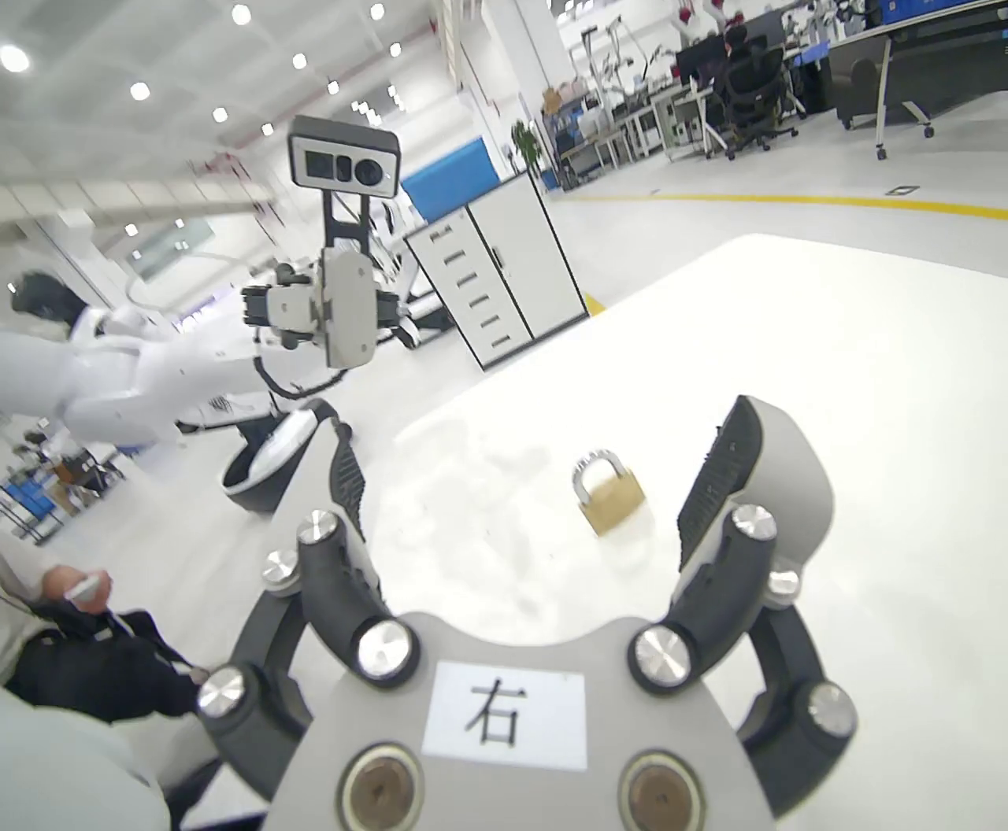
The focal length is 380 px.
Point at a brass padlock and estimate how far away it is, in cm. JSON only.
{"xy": [609, 496], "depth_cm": 25.7}
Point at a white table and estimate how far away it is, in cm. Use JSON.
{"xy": [826, 330], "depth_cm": 31.2}
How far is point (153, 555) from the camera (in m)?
2.387
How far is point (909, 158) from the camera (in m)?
2.105
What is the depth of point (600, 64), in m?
5.355
